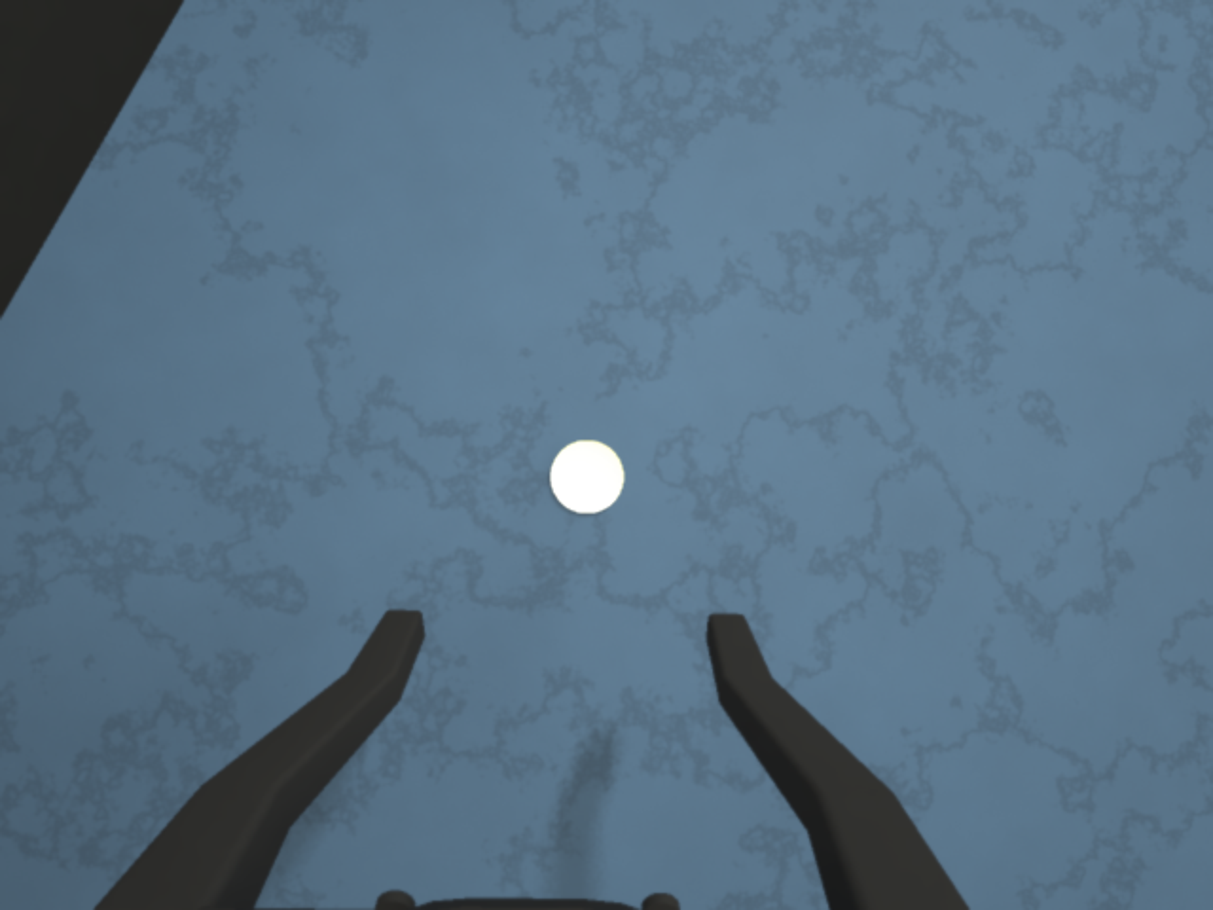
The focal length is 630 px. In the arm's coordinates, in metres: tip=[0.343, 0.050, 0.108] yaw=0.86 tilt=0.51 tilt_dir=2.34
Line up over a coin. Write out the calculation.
Coin: at (586, 476)
Where the gripper would land: (567, 594)
Error right in the image ≈ 0.006 m
Error up in the image ≈ 0.039 m
Image right, in the arm's axes = (cos(yaw), sin(yaw)) = (cos(0.86), sin(0.86)) = (0.652, 0.758)
Image up, in the arm's axes = (-sin(yaw), cos(yaw)) = (-0.758, 0.652)
Move = error right · image right + error up · image up = 0.006 · (0.652, 0.758) + 0.039 · (-0.758, 0.652) = (-0.026, 0.030) m
Goal = tip + move = (0.343, 0.050) + (-0.026, 0.030) = (0.317, 0.080) m
Length of the move = √((-0.026)² + 0.030²) = 0.040 m
Already lined up (within 0.02 m)? 0.040 ≥ 0.02, so no
